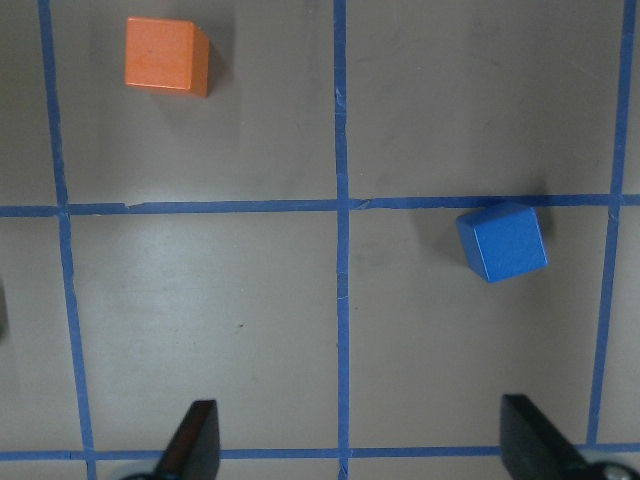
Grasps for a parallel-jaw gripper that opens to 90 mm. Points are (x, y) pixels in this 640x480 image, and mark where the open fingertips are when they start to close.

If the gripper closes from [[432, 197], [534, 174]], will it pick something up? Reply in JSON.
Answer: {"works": false, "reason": "misses"}

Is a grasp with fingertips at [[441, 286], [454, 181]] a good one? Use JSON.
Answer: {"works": false, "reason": "slips"}

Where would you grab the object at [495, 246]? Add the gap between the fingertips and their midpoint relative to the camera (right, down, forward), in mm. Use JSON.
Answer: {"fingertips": [[448, 252], [544, 226]], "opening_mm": 81, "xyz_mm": [145, 0, 386]}

